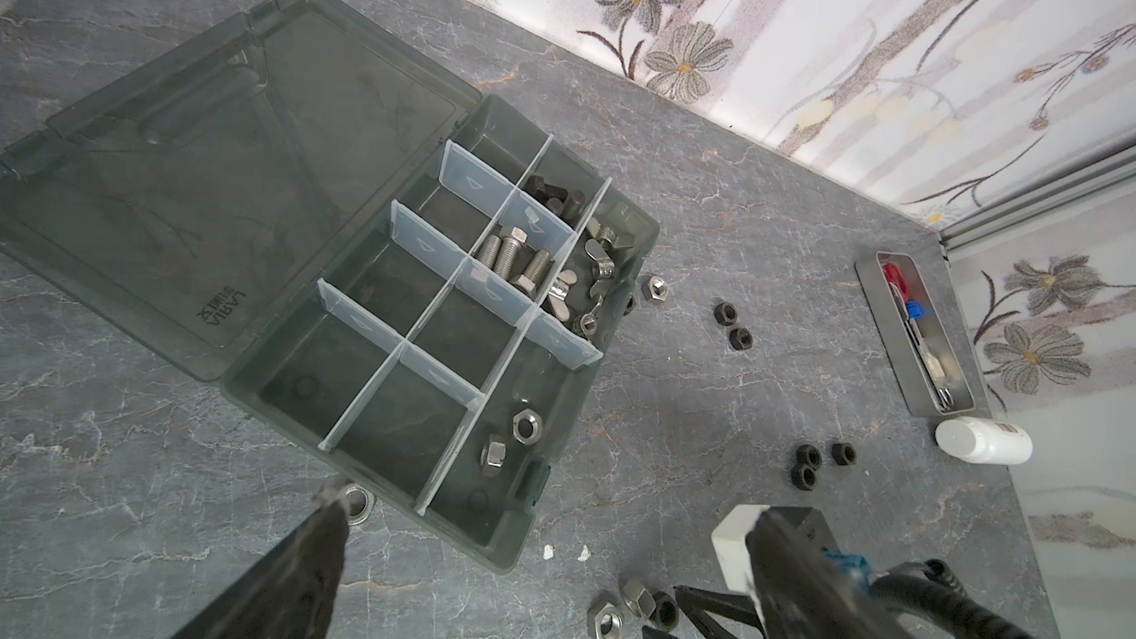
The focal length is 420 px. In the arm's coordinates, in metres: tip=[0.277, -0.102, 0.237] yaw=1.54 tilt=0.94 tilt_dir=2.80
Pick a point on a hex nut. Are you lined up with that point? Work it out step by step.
Hex nut: pixel (636, 597)
Where the gripper would land if lowered vertically: (422, 504)
Offset right in the picture ≈ 0.164 m
Offset up in the picture ≈ -0.061 m
Picture right, in the arm's axes = (cos(yaw), sin(yaw)) = (cos(1.54), sin(1.54)) = (0.031, 1.000)
Picture up, in the arm's axes = (-sin(yaw), cos(yaw)) = (-1.000, 0.031)
Move = offset right · picture right + offset up · picture up = 0.164 · (0.031, 1.000) + (-0.061) · (-1.000, 0.031) = (0.066, 0.162) m
Goal = tip + move = (0.277, -0.102) + (0.066, 0.162) = (0.343, 0.060) m
Distance to move = √(0.066² + 0.162²) = 0.175 m
Lined up (within 0.02 m)? 0.175 ≥ 0.02, so no
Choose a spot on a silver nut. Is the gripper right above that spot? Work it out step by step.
Silver nut: pixel (607, 624)
Where the gripper would land if lowered vertically: (422, 504)
Offset right in the picture ≈ 0.145 m
Offset up in the picture ≈ -0.078 m
Picture right, in the arm's axes = (cos(yaw), sin(yaw)) = (cos(1.54), sin(1.54)) = (0.031, 1.000)
Picture up, in the arm's axes = (-sin(yaw), cos(yaw)) = (-1.000, 0.031)
Move = offset right · picture right + offset up · picture up = 0.145 · (0.031, 1.000) + (-0.078) · (-1.000, 0.031) = (0.082, 0.143) m
Goal = tip + move = (0.277, -0.102) + (0.082, 0.143) = (0.359, 0.041) m
Distance to move = √(0.082² + 0.143²) = 0.165 m
Lined up (within 0.02 m)? 0.165 ≥ 0.02, so no
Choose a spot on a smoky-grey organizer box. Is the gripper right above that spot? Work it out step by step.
Smoky-grey organizer box: pixel (264, 200)
Where the gripper would land if lowered vertically: (422, 504)
Offset right in the picture ≈ -0.133 m
Offset up in the picture ≈ 0.195 m
Picture right, in the arm's axes = (cos(yaw), sin(yaw)) = (cos(1.54), sin(1.54)) = (0.031, 1.000)
Picture up, in the arm's axes = (-sin(yaw), cos(yaw)) = (-1.000, 0.031)
Move = offset right · picture right + offset up · picture up = -0.133 · (0.031, 1.000) + 0.195 · (-1.000, 0.031) = (-0.199, -0.127) m
Goal = tip + move = (0.277, -0.102) + (-0.199, -0.127) = (0.078, -0.229) m
Distance to move = √((-0.199)² + (-0.127)²) = 0.236 m
Lined up (within 0.02 m)? 0.236 ≥ 0.02, so no
